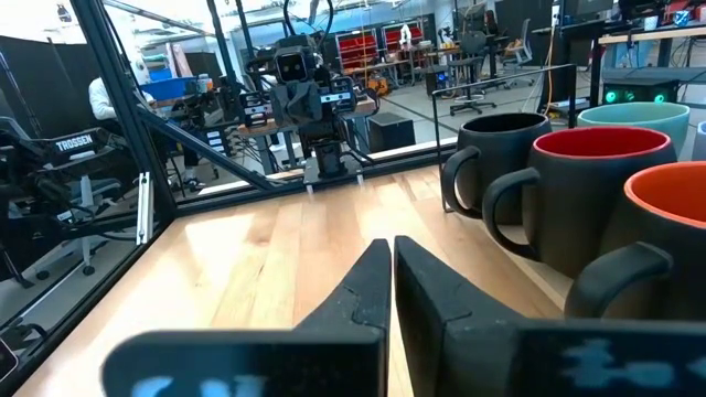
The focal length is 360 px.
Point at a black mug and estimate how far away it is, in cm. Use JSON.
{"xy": [585, 159], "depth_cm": 26.1}
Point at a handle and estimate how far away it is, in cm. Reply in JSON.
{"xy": [635, 264], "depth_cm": 17.0}
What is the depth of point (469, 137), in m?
0.378
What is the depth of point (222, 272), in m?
0.500
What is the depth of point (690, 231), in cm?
17.1
